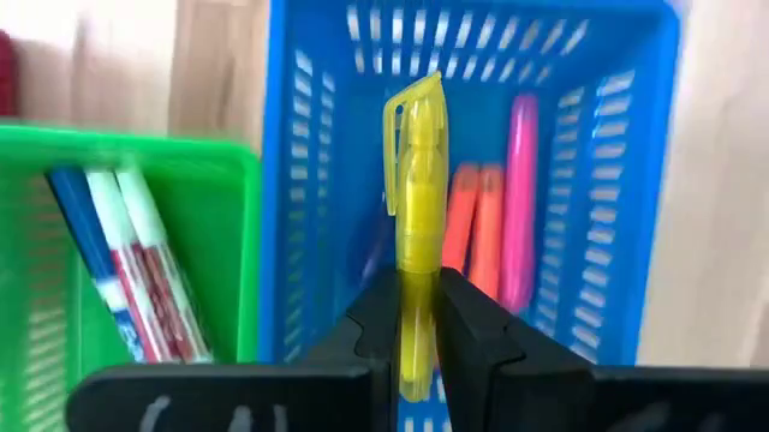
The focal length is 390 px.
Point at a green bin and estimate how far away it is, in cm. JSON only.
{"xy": [60, 340], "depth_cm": 17.0}
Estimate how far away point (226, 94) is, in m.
0.170
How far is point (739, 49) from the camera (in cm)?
17.3
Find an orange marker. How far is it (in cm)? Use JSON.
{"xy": [487, 240], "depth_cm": 15.8}
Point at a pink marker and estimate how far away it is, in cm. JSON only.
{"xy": [517, 270], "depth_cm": 15.9}
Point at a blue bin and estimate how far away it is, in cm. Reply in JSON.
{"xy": [585, 52], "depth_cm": 12.8}
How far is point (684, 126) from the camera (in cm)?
17.8
